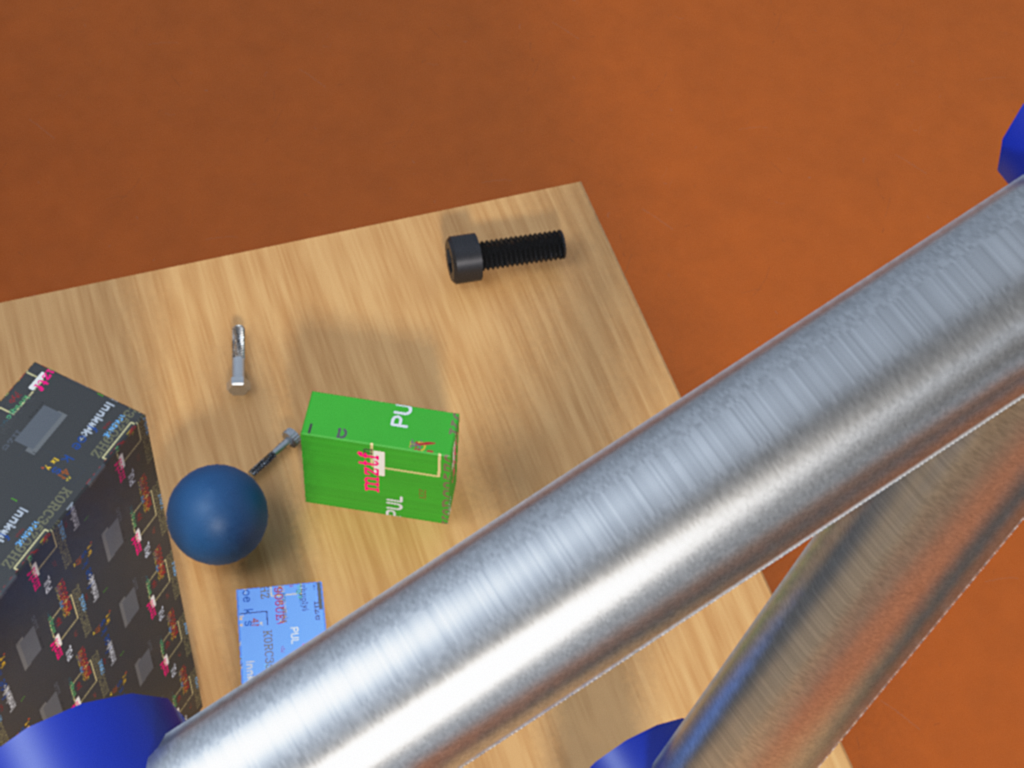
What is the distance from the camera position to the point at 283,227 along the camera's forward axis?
238.1 cm

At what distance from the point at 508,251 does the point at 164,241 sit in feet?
4.27

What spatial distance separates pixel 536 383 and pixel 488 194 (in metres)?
1.35

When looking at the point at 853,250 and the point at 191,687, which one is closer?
the point at 191,687

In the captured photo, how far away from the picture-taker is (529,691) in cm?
46.2

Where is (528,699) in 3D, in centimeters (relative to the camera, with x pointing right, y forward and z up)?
(0.4, 46.4, -8.2)

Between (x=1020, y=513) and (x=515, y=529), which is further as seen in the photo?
(x=1020, y=513)

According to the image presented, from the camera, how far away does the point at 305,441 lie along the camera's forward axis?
994mm

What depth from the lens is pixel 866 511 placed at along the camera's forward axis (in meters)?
0.58

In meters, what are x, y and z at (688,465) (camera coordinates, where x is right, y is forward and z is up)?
(0.046, 0.463, -0.021)

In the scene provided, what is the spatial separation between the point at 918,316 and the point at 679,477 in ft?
0.25

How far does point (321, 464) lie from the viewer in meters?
1.01

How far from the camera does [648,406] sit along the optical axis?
3.610 ft

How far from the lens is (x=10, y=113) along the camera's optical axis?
8.127ft

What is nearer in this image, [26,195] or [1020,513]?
[1020,513]

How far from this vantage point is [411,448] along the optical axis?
0.99 m

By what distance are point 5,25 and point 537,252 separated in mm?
1676

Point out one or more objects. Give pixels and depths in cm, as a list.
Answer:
- box (380, 457): 99.6 cm
- bolt (288, 440): 106.1 cm
